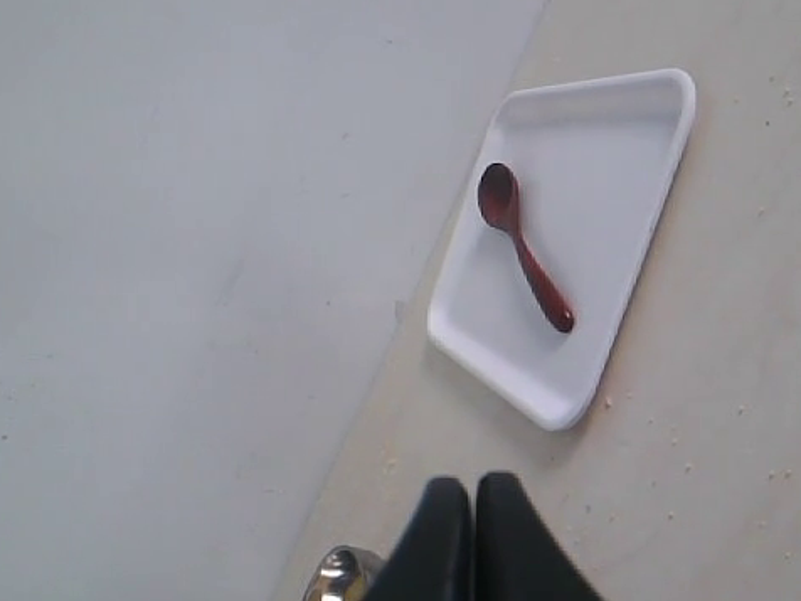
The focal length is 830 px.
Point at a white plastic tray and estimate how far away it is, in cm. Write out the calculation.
Position in the image: (591, 147)
Edge pixels: (496, 390), (607, 77)
Apparent size = sqrt((607 - 496)**2 + (390 - 77)**2) = 332 px
Real size ~ 20.0 cm
Distance = focal length * real size / apparent size = 830 * 20.0 / 332 = 50.0 cm
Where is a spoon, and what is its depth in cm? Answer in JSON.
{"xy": [497, 192], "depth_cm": 59.3}
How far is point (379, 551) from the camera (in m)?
0.617
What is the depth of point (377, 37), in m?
0.617
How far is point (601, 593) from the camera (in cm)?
37.0
